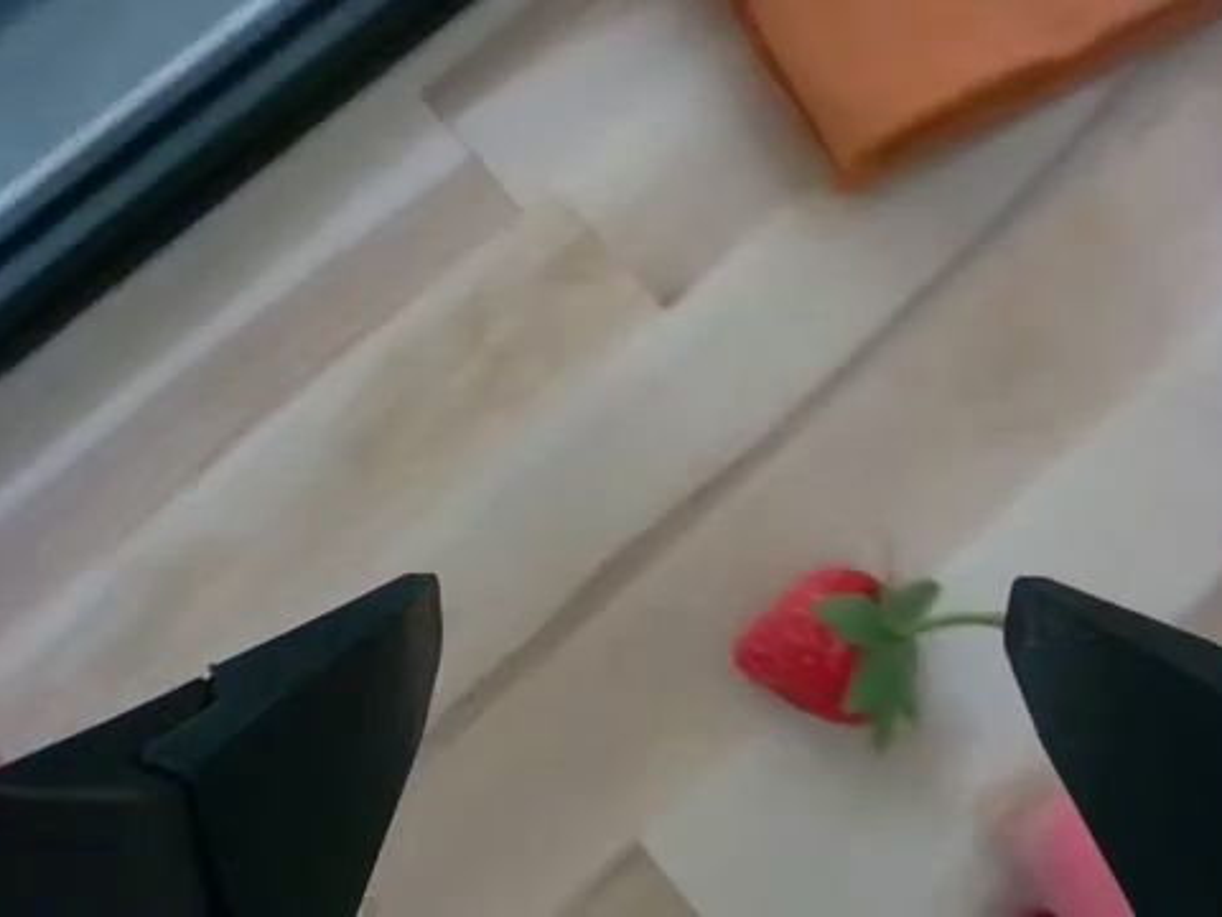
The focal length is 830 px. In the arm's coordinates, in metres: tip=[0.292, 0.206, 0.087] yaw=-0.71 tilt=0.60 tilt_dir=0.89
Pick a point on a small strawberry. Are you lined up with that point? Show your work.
Small strawberry: at (823, 648)
Where the gripper would land, going straight down: (707, 641)
Error right in the picture ≈ 0.022 m
Error up in the picture ≈ -0.002 m
Picture right, in the arm's axes = (cos(yaw), sin(yaw)) = (cos(-0.71), sin(-0.71)) = (0.758, -0.652)
Picture up, in the arm's axes = (-sin(yaw), cos(yaw)) = (0.652, 0.758)
Move = error right × picture right + error up × picture up = 0.022 × (0.758, -0.652) + (-0.002) × (0.652, 0.758) = (0.015, -0.016) m
Target = tip + move = (0.292, 0.206) + (0.015, -0.016) = (0.307, 0.190) m
Distance to move = √(0.015² + (-0.016)²) = 0.022 m
Lined up (within 0.02 m)? 0.022 ≥ 0.02, so no
